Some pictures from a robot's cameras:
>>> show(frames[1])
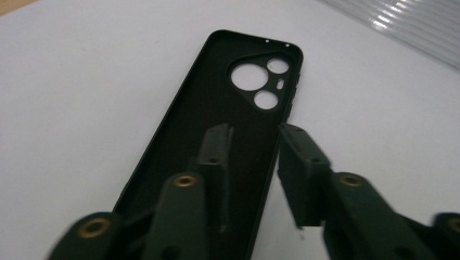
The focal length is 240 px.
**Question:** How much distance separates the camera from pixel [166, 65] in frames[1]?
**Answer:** 19.8 centimetres

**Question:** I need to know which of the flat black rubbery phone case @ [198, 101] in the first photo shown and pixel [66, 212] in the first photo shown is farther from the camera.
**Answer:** the flat black rubbery phone case @ [198, 101] in the first photo shown

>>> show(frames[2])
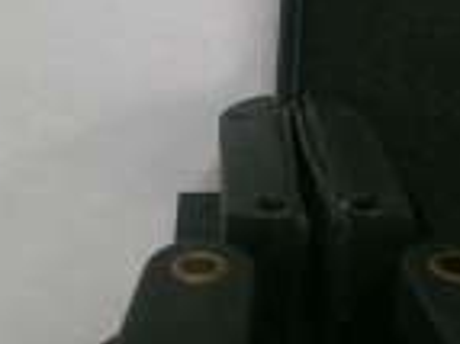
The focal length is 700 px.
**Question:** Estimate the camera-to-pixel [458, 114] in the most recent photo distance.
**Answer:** 10.0 centimetres

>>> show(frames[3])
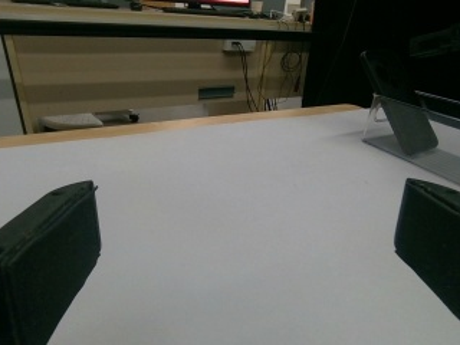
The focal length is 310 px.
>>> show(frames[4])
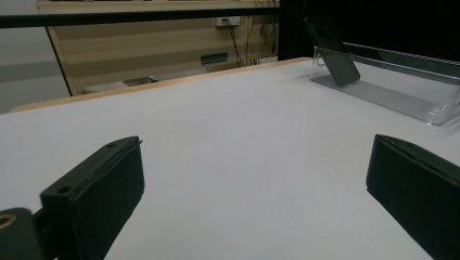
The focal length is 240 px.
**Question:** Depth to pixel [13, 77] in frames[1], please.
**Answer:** 19.3 centimetres

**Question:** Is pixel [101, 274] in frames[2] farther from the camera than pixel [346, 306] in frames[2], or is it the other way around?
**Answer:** pixel [101, 274] in frames[2]

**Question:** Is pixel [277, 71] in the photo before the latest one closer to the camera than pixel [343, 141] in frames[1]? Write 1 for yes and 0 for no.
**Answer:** 0

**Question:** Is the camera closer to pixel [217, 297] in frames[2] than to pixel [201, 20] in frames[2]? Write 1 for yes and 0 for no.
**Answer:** 1

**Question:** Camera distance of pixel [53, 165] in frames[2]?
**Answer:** 11.3 centimetres

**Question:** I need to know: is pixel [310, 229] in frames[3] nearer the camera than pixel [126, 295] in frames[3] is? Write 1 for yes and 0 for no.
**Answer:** 0

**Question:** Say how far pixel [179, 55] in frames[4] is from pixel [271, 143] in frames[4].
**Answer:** 140.1 centimetres

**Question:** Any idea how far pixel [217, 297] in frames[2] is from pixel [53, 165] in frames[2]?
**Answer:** 5.6 centimetres

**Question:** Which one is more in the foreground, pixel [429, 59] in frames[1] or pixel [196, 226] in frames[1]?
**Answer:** pixel [196, 226] in frames[1]

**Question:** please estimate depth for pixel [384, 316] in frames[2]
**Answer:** 7.6 centimetres

